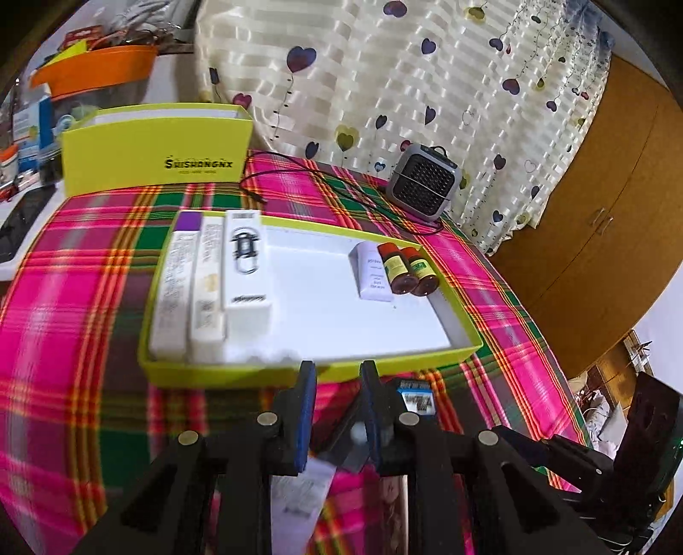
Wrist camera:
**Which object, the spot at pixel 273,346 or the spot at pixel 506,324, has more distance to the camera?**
The spot at pixel 506,324

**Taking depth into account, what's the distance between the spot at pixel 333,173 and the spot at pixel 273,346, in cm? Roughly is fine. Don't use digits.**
Forty-two centimetres

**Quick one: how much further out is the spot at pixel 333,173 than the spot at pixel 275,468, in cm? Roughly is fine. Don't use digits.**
Forty-two centimetres

